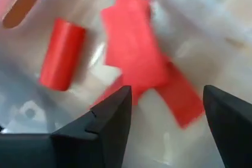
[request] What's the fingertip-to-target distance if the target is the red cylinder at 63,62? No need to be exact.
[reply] 12 centimetres.
